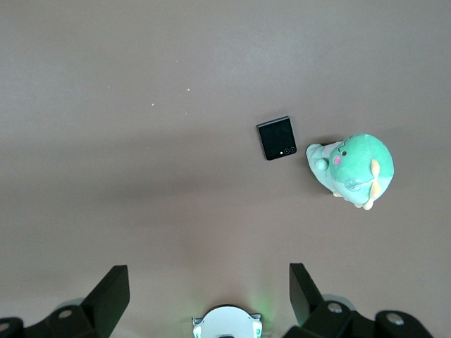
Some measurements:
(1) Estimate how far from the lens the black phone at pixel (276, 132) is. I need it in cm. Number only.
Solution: 58.6
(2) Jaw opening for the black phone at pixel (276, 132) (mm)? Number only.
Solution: 68
